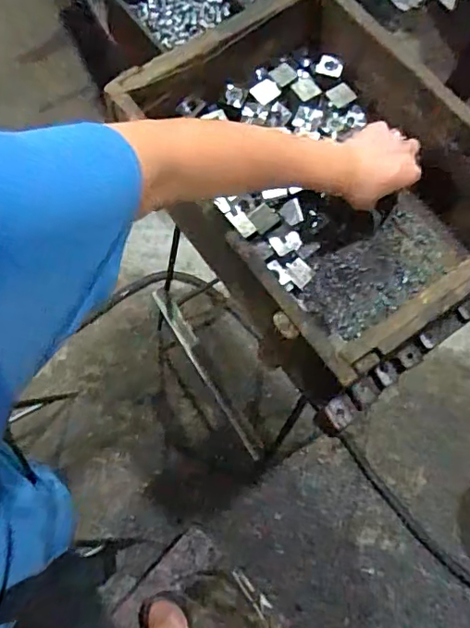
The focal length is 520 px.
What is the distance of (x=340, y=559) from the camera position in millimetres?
1191

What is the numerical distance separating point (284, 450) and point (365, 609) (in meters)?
0.367

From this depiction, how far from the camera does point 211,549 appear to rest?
40.73 inches

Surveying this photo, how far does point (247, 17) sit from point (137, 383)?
89.4 centimetres

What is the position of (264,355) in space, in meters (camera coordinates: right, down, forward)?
(0.068, 0.104, 1.320)

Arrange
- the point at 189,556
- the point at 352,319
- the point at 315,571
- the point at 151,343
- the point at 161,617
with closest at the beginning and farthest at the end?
the point at 352,319, the point at 161,617, the point at 189,556, the point at 315,571, the point at 151,343

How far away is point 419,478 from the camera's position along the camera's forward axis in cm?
126.8

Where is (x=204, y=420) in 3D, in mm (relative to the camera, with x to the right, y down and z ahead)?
(-76, 256, 1262)

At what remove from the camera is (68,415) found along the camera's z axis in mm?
1220

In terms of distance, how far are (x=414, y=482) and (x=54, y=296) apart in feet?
3.834

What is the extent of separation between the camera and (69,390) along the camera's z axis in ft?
4.106

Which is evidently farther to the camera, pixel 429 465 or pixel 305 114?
pixel 429 465

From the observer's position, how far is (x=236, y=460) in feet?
4.058

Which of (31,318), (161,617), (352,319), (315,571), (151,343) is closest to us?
(31,318)

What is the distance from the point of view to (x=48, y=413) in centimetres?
120.8

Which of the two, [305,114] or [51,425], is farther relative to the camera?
[51,425]

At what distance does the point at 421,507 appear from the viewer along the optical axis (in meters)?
1.249

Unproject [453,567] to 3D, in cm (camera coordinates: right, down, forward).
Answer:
(48.2, 56.4, 120.8)

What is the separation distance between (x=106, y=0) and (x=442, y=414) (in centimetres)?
130.0

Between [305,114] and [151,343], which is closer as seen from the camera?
[305,114]

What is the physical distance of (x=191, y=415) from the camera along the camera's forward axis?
1263mm

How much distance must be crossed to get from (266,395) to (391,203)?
74.9 cm

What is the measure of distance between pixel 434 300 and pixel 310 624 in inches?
37.01
